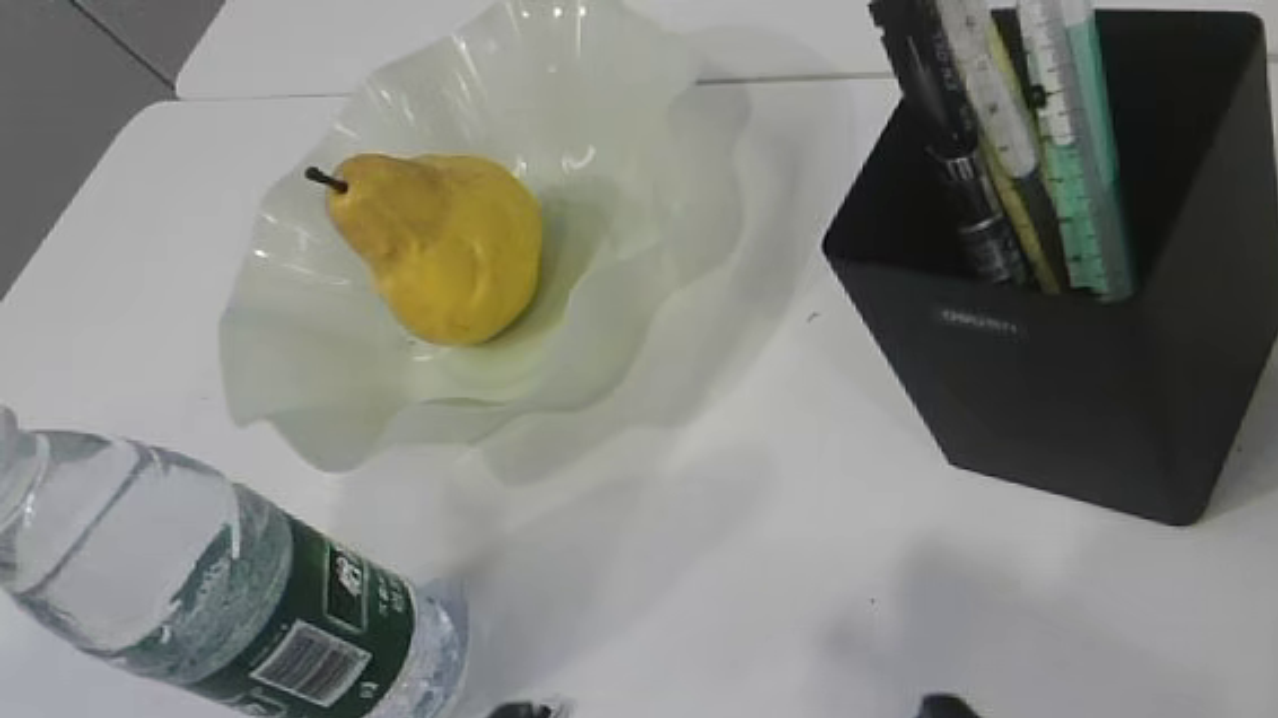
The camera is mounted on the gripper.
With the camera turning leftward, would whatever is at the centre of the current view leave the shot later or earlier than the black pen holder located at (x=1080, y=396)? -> later
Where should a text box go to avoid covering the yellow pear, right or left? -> right
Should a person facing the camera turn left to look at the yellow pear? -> no
